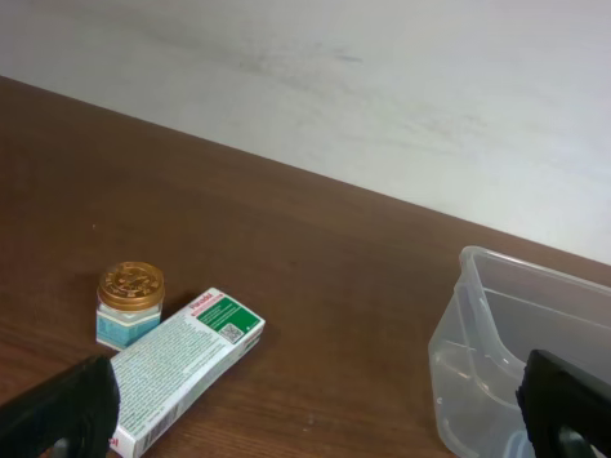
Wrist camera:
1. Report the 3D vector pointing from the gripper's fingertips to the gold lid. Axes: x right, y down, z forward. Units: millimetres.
(-122, 2, 171)
